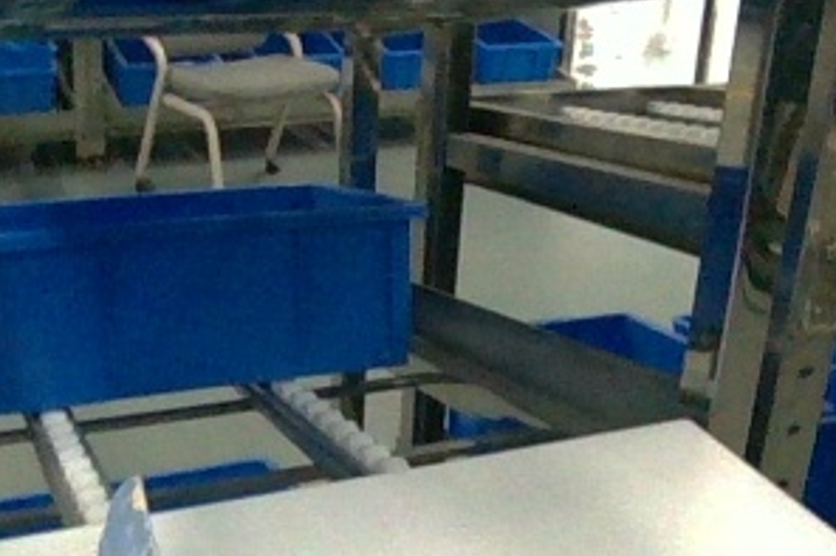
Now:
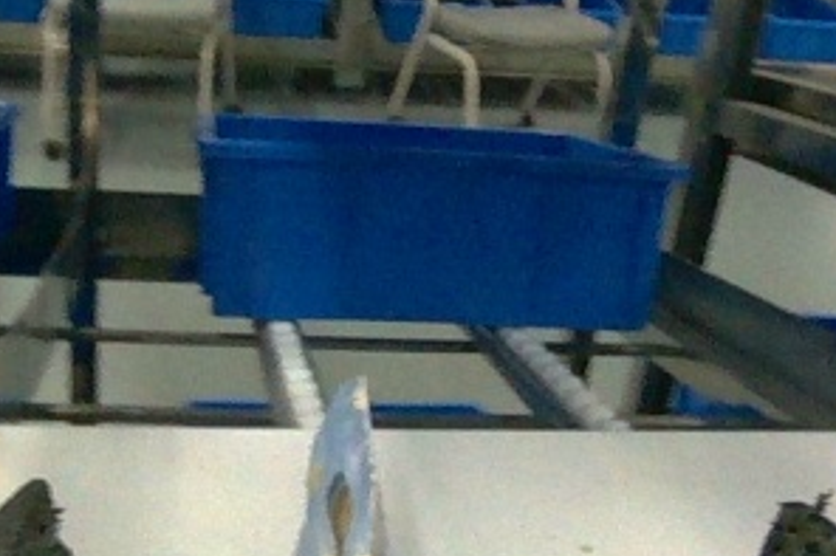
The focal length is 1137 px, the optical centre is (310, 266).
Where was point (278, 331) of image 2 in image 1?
[51, 423]
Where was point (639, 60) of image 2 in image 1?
[367, 102]
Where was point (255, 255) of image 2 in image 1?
[16, 348]
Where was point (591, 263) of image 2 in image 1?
[349, 307]
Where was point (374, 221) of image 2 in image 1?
[133, 297]
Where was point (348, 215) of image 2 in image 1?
[106, 295]
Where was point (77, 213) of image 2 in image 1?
out of view
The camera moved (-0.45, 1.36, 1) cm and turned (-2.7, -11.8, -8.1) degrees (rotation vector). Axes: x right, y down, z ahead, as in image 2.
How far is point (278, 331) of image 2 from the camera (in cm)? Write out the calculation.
Same point in image 1: (51, 423)
Lens distortion: small
Without the rotation = (51, 423) rotated by (2.7, 11.8, 8.1) degrees = (274, 345)
Parallax in y = 345 - 331 = 14 px
Pixels from centre = 345 - 266 = 79 px
Depth = (focal length × move down - pixels from centre × move ahead) / parallax = (1137 × 1.36 - 79 × 1) / 14 = (1546.32 - 79) / 14 = 1467.32 / 14 = 104.8 cm
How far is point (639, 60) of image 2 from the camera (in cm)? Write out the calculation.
Same point in image 1: (367, 102)
Lens distortion: small
Without the rotation = (367, 102) rotated by (2.7, 11.8, 8.1) degrees = (636, 67)
Parallax in y = 67 - 60 = 7 px, too small to triangulate
Depth by eye ≈ 134.3 cm
